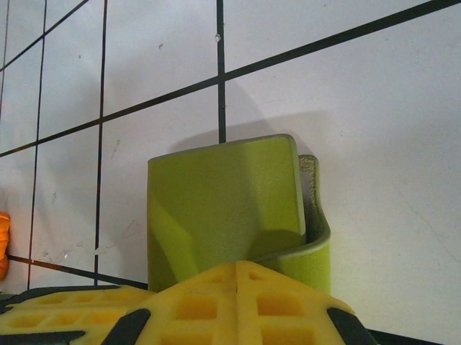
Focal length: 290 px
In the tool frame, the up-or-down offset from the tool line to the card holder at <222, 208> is 0.6 inches up.
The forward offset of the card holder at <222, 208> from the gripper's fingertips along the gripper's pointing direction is 0.8 inches.
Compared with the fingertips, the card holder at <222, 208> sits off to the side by 0.2 inches to the left.
